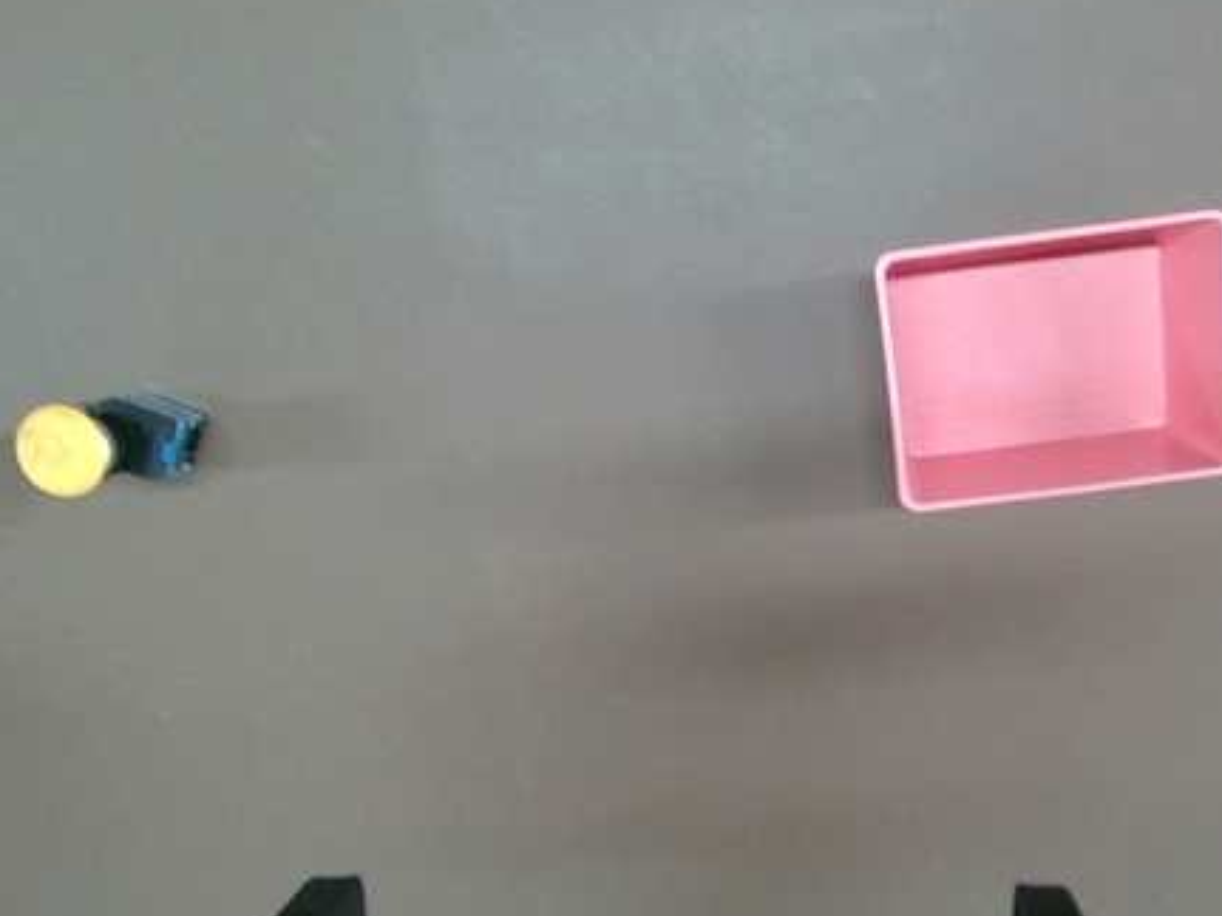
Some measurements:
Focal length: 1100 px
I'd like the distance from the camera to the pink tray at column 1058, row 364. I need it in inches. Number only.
20.4

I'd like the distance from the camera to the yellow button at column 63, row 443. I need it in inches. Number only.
18.0

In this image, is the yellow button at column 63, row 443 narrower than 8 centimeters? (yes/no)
Yes

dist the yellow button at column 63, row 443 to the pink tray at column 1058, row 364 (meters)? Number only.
0.440

